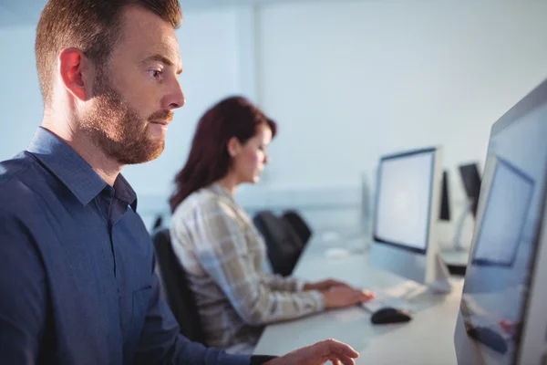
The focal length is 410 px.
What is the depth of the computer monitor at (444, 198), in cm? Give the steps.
Edges: (444, 170), (444, 220)
Real size ≈ 28.4 cm
Size in the image = 220 − 170 = 50 px
Distance = focal length × real size ÷ size in the image = 410 × 28.4 ÷ 50 = 232.9 cm
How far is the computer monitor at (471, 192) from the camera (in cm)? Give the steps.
Edges: (460, 165), (475, 217)
Real size ≈ 29.2 cm
Size in the image = √((475 − 460)² + (217 − 165)²) = 54 px
Distance = focal length × real size ÷ size in the image = 410 × 29.2 ÷ 54 = 221.7 cm
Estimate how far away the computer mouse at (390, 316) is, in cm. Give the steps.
Edges: (370, 319), (411, 316)
Real size ≈ 10.8 cm
Size in the image = √((411 − 370)² + (319 − 316)²) = 41 px
Distance = focal length × real size ÷ size in the image = 410 × 10.8 ÷ 41 = 108.0 cm
